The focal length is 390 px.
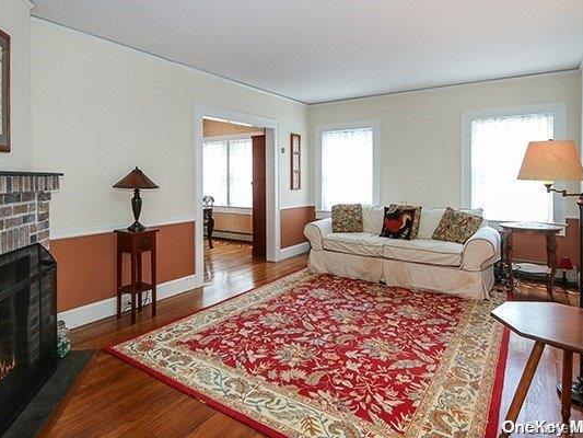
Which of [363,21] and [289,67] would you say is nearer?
[363,21]

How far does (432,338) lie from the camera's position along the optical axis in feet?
9.91

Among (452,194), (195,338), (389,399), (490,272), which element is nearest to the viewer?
(389,399)

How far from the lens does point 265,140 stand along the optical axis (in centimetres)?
598

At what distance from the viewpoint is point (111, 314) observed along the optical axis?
11.8 feet

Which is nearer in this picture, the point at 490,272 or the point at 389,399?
the point at 389,399

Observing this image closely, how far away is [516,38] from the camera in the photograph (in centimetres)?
358

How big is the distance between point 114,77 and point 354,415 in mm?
3452

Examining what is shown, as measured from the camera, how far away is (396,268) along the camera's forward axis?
14.7 ft

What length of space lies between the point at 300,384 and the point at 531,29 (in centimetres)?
350

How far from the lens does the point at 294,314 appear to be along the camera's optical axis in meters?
3.55

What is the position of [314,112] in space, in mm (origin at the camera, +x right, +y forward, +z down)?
(390, 6565, -1817)

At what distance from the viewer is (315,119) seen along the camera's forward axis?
6569 mm

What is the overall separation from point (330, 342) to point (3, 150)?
8.38ft

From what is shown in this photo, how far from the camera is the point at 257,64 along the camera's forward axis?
4275 millimetres

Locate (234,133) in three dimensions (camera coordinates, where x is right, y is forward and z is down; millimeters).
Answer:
(-1153, 7796, -1740)

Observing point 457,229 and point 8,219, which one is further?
point 457,229

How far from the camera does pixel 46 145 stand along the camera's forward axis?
310cm

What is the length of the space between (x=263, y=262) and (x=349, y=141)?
239 cm

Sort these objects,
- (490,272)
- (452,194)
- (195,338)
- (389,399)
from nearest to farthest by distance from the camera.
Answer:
(389,399) → (195,338) → (490,272) → (452,194)

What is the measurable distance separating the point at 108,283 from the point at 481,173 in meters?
4.70

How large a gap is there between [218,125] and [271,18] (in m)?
5.20

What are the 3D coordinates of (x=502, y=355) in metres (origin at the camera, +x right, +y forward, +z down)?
(1.49, 2.74, 0.96)
